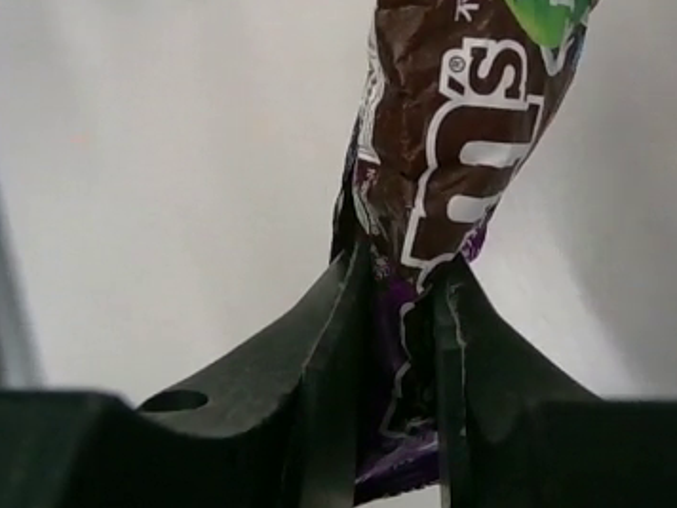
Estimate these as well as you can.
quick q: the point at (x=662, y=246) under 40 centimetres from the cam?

yes

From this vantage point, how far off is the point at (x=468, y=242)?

12.5 centimetres

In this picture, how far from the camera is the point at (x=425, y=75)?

11.2 centimetres

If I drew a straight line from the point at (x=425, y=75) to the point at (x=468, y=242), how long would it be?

3.0 centimetres

